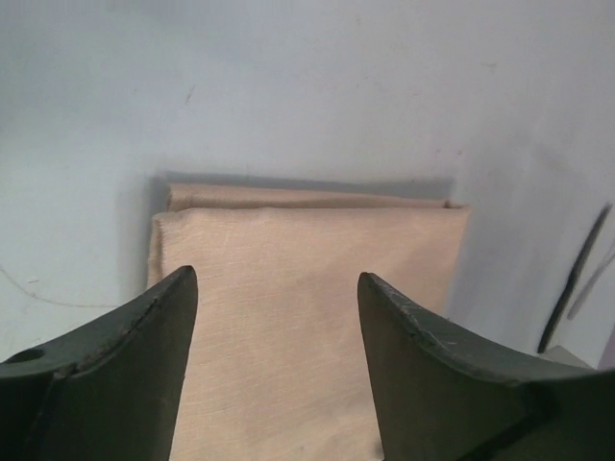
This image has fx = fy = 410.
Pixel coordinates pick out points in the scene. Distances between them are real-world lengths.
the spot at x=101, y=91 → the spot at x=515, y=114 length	341 millimetres
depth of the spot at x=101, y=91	171 millimetres
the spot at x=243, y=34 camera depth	204 millimetres
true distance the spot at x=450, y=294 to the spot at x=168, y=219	275 millimetres
